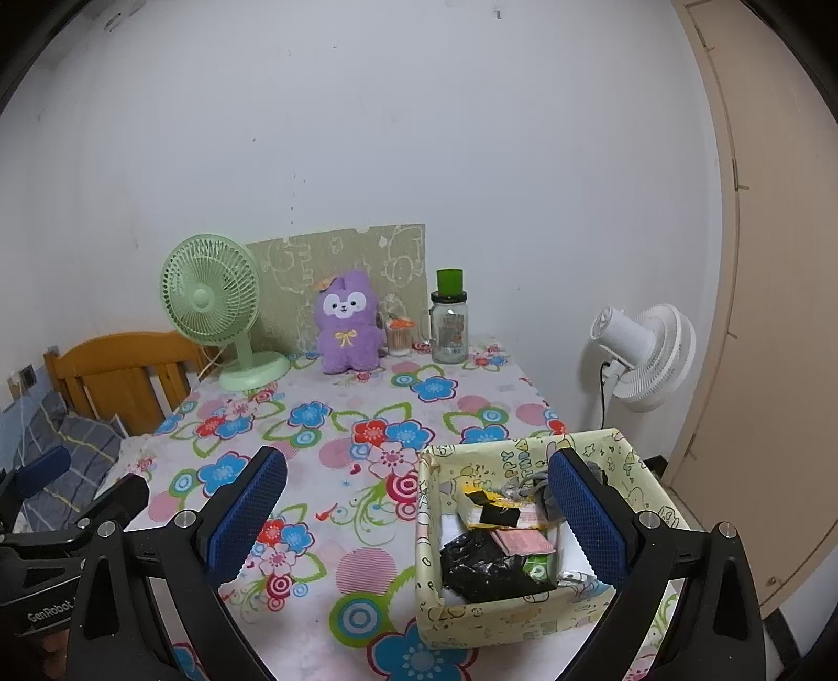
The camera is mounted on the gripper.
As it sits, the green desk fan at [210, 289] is 12 inches tall.
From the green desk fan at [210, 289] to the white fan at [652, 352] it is 37 inches.
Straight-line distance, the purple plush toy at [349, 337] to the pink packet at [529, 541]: 20 inches.
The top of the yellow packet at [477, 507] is 3 inches above the table.
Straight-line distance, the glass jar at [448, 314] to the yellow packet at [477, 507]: 17 inches.
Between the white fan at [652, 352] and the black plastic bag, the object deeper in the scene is the white fan.
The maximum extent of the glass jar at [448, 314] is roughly 5 inches.
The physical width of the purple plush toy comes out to 5 inches.
